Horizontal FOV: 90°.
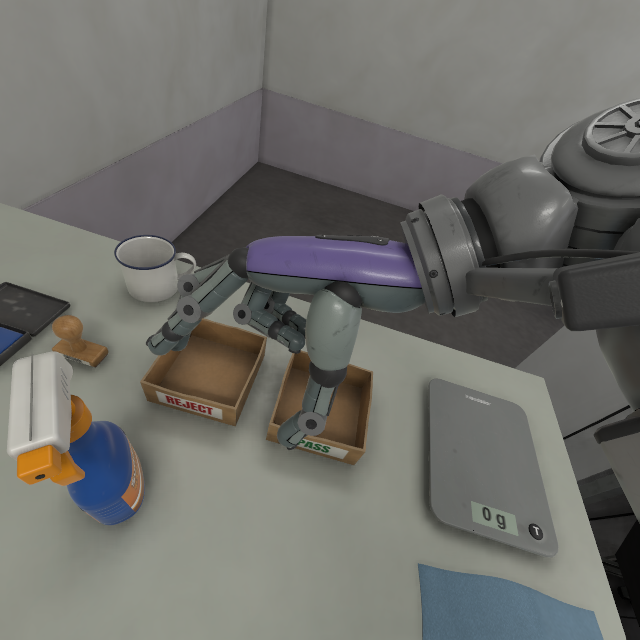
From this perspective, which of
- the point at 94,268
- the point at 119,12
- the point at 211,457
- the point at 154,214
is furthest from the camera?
the point at 154,214

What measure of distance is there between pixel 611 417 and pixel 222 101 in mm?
2349

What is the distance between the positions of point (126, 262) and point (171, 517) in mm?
400

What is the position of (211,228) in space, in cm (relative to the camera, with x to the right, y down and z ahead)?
(-69.2, -58.4, 204.1)

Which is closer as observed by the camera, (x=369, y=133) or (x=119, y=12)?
(x=119, y=12)

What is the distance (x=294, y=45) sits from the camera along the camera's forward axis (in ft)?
7.30

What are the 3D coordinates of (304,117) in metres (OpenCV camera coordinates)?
(-0.122, -1.589, 2.512)

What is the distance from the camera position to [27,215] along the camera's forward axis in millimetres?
630

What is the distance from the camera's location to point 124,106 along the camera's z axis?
1.25 m

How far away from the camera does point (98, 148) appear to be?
1.19 metres

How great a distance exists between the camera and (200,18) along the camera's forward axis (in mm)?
1516

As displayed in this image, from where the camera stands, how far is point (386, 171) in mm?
2646

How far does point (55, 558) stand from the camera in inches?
12.39

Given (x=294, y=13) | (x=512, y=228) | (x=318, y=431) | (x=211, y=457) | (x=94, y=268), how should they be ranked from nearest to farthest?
(x=512, y=228) < (x=318, y=431) < (x=211, y=457) < (x=94, y=268) < (x=294, y=13)

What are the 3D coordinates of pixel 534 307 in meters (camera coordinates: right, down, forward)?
(1.475, -0.086, 2.201)

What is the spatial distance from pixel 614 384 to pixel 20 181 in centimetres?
174.6

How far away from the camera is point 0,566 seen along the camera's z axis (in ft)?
0.99

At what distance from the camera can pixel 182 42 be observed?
4.752 feet

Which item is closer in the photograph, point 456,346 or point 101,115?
point 101,115

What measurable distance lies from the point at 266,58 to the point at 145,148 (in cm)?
149.2

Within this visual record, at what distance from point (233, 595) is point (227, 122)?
2397 mm

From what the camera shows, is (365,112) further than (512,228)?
Yes

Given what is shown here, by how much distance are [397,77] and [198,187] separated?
1.57 metres
